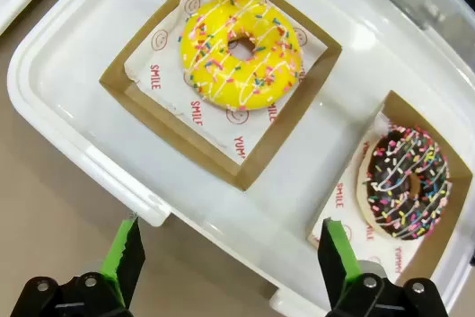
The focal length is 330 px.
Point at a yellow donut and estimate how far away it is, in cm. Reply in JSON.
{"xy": [236, 84], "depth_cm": 22.6}
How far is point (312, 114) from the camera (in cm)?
26.2
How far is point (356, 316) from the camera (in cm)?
7.3
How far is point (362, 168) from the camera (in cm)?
24.0
